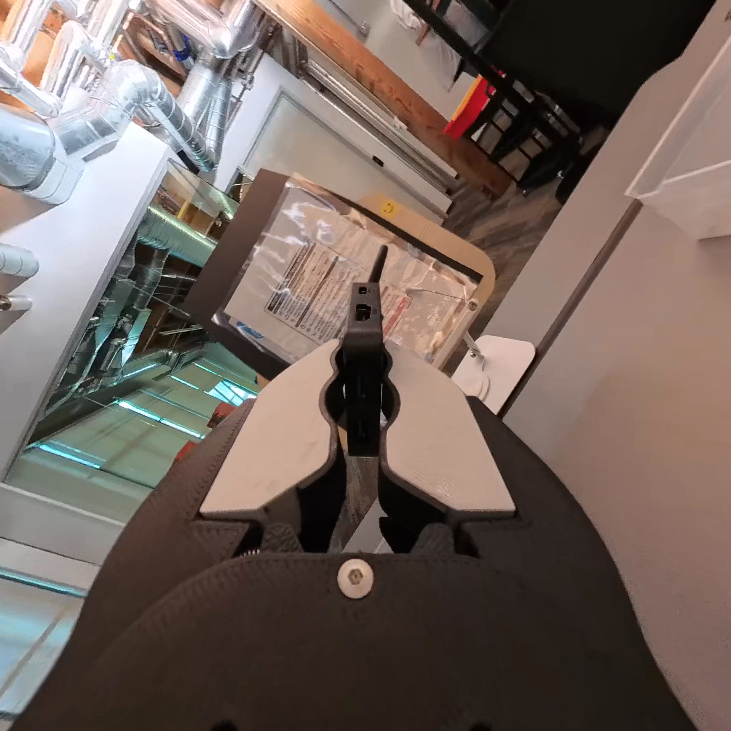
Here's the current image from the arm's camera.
> the camera and the black HDMI switch near (x=363, y=364) less than 0.6 ft apart? Write 1 for yes and 0 for no.
1
> Range to point (x=254, y=62)? Reply in plain English.
The camera is 10.6 ft from point (x=254, y=62).
> Tell me how far into the scene point (x=520, y=19) sits, measured from the camera. Reply in plain English.
Roughly 2.3 ft from the viewpoint.
> Distance, the black HDMI switch near (x=363, y=364) to point (x=14, y=422)? Reply in plain English.
It comes to 11.7 ft.
> How much extra depth does point (x=464, y=151) have over point (x=565, y=116)? Reply in plain English.
Close to 1.7 ft.
> Point (x=45, y=280) from point (x=565, y=116), distance? Reply in plain English.
That's roughly 12.6 ft.
